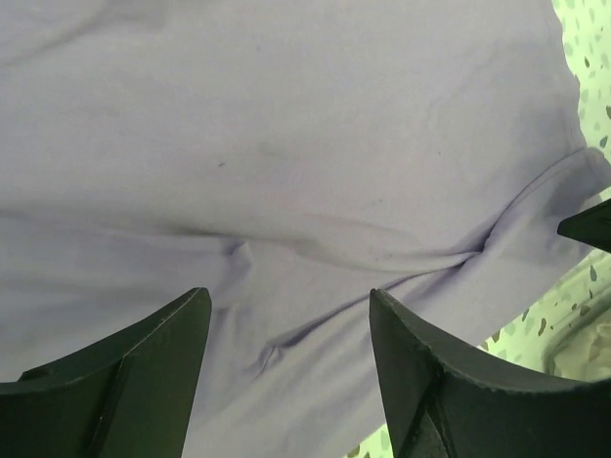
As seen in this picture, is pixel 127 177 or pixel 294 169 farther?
pixel 294 169

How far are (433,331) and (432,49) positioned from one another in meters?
0.285

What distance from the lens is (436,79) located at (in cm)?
31.5

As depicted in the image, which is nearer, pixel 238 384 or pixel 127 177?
pixel 127 177

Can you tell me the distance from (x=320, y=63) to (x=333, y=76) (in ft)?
0.043

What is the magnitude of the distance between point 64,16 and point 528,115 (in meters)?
0.384

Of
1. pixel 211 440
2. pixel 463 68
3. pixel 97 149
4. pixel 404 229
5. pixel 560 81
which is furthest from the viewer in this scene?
pixel 560 81

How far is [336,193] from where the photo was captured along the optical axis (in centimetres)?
27.2

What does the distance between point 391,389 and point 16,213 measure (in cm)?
19.4

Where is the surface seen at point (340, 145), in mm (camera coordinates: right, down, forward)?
(25, -59, 274)

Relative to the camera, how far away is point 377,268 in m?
0.288

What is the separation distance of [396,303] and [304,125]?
0.563ft

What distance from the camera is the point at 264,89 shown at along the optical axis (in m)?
0.247

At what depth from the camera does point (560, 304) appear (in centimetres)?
40.2

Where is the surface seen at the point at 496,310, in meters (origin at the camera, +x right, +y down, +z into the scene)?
(0.177, 0.075, 0.348)

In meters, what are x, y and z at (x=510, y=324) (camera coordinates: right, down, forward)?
(0.200, 0.093, 0.365)

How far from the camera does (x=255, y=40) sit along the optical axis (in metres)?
0.244

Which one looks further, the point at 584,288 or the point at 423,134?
the point at 584,288

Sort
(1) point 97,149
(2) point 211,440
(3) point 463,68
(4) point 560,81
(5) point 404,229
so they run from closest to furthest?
1. (1) point 97,149
2. (2) point 211,440
3. (5) point 404,229
4. (3) point 463,68
5. (4) point 560,81

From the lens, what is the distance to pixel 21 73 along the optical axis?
0.620 ft

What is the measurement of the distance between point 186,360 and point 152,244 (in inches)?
4.61

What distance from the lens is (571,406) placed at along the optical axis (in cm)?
4.1

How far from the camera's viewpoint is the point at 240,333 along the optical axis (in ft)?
0.793
